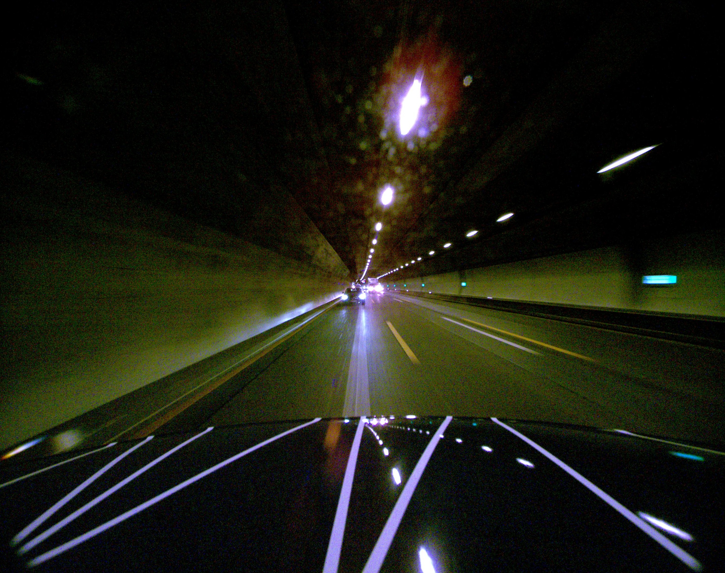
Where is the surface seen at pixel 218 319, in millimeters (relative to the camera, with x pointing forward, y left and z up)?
(6417, 3673, -767)

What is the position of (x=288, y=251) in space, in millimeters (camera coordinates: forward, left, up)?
(11919, 3537, 1792)

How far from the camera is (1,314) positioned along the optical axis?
2.65m

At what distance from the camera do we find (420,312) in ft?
48.1

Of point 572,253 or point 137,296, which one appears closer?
point 137,296

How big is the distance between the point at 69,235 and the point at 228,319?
391 centimetres

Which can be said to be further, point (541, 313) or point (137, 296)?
point (541, 313)

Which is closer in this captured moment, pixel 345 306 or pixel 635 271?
pixel 635 271

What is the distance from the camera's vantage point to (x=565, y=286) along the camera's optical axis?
15.1 metres

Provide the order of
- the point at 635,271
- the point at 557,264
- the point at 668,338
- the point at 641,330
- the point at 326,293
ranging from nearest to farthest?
the point at 668,338, the point at 641,330, the point at 635,271, the point at 557,264, the point at 326,293

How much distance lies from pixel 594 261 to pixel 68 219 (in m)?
18.5

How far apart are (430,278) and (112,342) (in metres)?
44.0

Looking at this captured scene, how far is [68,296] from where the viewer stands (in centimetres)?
327

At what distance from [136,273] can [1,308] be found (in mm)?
1670

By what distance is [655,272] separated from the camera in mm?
10471

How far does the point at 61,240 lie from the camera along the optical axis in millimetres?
3169

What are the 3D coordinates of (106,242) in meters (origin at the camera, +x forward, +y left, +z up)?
(3.72, 3.77, 0.69)

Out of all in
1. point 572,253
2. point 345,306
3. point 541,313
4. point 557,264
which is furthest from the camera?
point 345,306

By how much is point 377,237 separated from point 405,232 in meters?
2.22

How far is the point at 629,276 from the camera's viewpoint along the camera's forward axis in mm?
11513

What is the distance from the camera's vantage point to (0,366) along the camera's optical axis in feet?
8.46

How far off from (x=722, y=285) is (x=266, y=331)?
1551 centimetres

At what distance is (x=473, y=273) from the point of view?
27.6 meters
